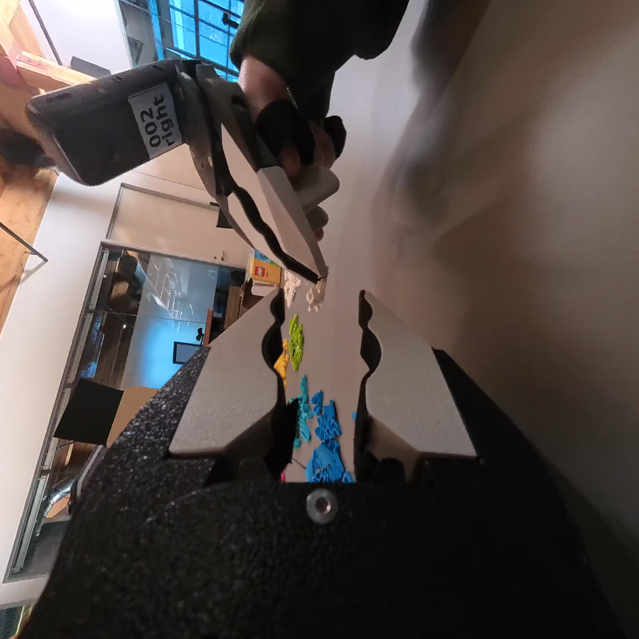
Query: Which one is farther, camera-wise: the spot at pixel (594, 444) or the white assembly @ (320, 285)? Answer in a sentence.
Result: Of the spot at pixel (594, 444) and the white assembly @ (320, 285), the camera is farther from the white assembly @ (320, 285).
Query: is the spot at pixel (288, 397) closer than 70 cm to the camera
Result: Yep.
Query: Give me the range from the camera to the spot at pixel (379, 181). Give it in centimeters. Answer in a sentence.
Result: The spot at pixel (379, 181) lies at roughly 22.1 cm from the camera.
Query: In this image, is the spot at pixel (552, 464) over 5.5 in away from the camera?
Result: Nope.
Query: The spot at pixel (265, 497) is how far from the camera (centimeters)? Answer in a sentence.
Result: The spot at pixel (265, 497) is at a depth of 5.1 cm.
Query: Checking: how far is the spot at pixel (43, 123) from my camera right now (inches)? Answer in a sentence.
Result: The z-distance from the camera to the spot at pixel (43, 123) is 5.4 in.
